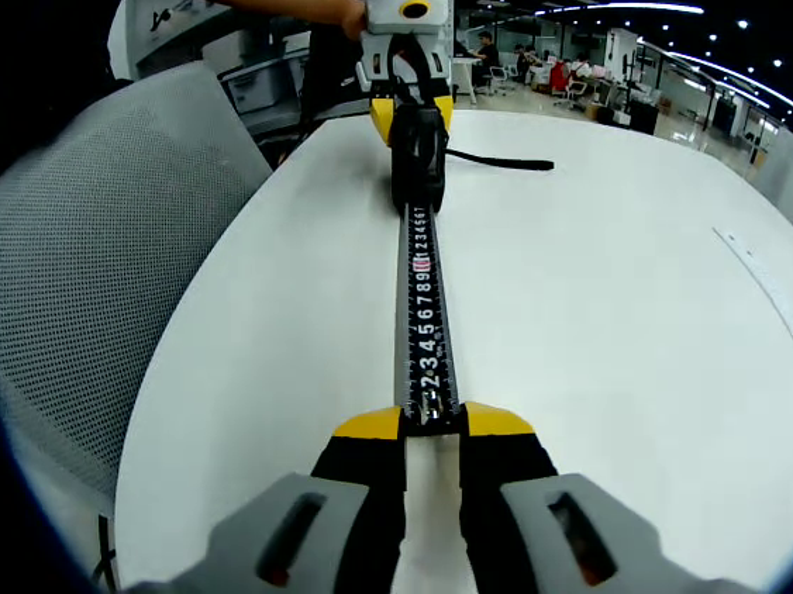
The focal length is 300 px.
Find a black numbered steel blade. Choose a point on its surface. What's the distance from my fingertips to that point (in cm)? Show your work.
Where the fingertips would meet: at (446, 401), depth ≈ 12.5 cm
Black numbered steel blade: at (428, 397), depth ≈ 12.3 cm
Forward = object depth - fingertip depth = 12.3 - 12.5 = -0.2 cm
Right of the fingertips ≈ -0.8 cm
Down from the fingertips ≈ -0.3 cm
Distance = sqrt(forward^2 + right^2 + down^2) = sqrt((-0.2)^2 + (-0.8)^2 + (-0.3)^2) = 0.9 cm
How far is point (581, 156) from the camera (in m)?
0.386
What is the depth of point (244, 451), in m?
0.104
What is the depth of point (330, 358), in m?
0.150
